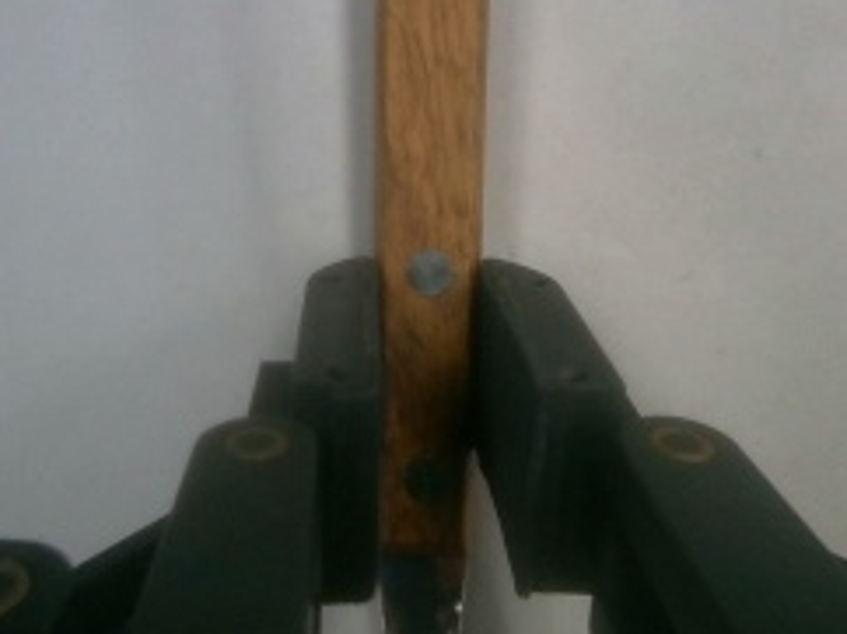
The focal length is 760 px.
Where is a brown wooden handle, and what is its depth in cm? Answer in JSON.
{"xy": [432, 61], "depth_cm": 8.2}
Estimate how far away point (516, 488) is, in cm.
7.5
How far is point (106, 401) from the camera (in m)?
0.113
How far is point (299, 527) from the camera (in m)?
0.057
